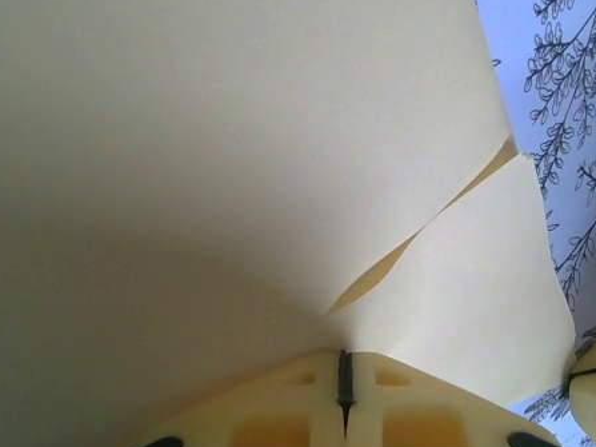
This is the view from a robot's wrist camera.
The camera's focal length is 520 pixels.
1. Camera frame question: should the TCP go up or down to point at the sheet at 170,132?
up
2. lateral offset of the sheet at 170,132 from the gripper fingers? [inches]
left: 0.9
